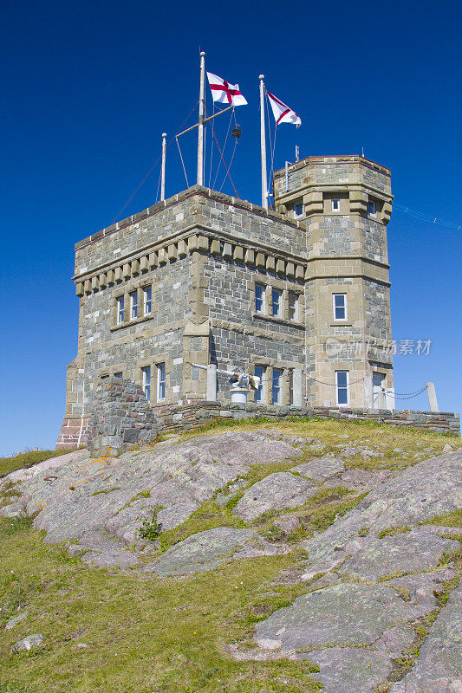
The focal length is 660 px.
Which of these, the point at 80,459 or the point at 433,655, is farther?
the point at 80,459

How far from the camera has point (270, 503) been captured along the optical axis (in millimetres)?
13039

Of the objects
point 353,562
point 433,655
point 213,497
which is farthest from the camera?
point 213,497

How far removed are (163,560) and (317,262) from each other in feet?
67.5

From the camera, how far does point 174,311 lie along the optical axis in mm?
26734

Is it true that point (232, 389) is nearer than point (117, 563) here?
No

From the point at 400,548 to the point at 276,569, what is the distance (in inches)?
76.2

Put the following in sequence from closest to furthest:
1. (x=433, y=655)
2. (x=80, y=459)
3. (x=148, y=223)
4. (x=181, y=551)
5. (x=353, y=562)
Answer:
(x=433, y=655) < (x=353, y=562) < (x=181, y=551) < (x=80, y=459) < (x=148, y=223)

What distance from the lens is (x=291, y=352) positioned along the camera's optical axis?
29.2 metres

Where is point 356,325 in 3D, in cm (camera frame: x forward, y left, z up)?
(2923, -560, 95)

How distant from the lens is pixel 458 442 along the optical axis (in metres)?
17.7

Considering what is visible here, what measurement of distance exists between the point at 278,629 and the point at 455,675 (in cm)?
232

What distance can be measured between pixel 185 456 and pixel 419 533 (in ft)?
26.4

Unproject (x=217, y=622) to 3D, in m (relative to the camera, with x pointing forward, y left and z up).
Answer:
(8.43, 0.17, -3.55)

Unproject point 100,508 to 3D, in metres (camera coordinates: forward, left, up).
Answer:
(15.21, 3.02, -3.75)

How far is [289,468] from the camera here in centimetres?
1502

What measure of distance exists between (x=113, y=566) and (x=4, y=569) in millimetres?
2341

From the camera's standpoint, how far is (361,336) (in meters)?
29.1

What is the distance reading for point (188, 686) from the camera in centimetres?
694

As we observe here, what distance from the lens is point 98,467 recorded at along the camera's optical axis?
19.5m

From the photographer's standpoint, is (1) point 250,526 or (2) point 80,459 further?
(2) point 80,459

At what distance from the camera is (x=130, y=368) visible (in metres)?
28.6

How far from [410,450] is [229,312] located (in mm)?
12308
